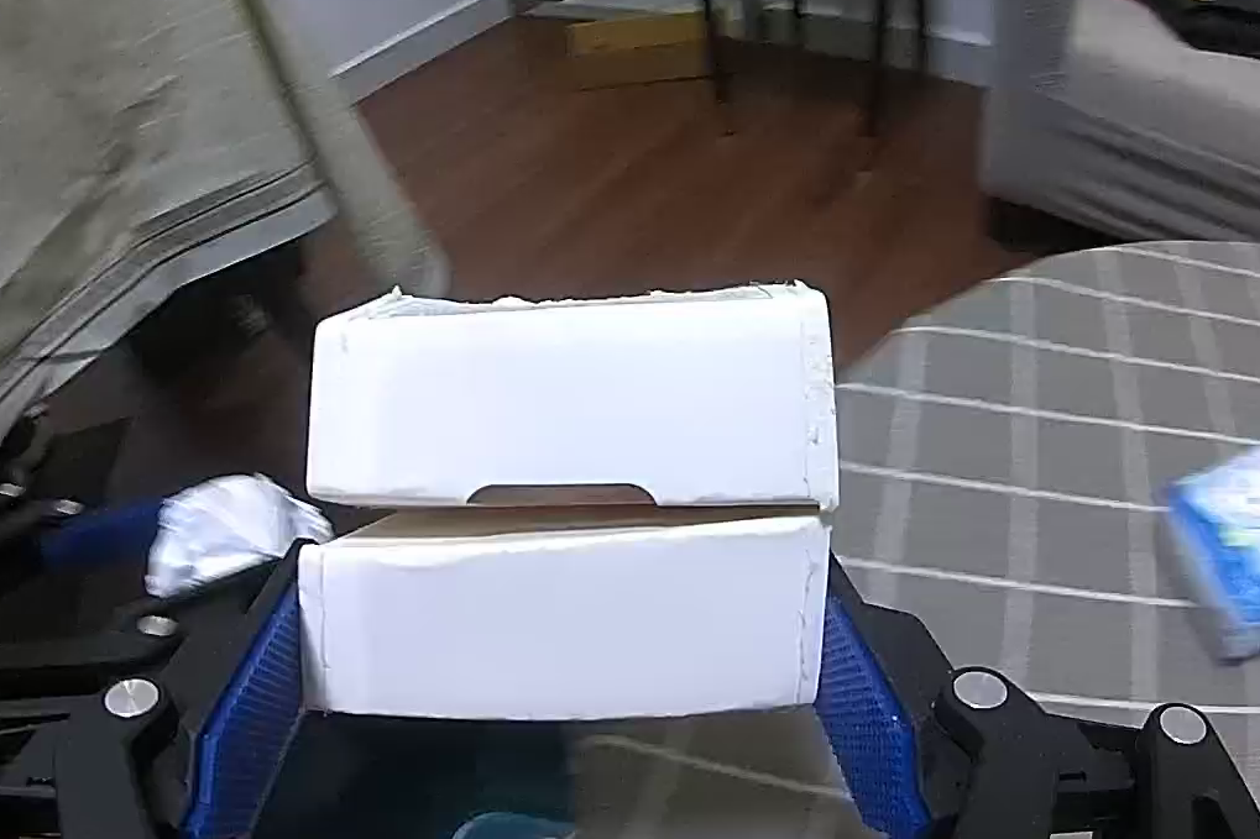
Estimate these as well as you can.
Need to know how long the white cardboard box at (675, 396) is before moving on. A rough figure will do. 74 mm
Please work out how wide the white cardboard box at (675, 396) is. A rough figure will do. 27 mm
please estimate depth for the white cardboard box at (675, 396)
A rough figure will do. 100 mm
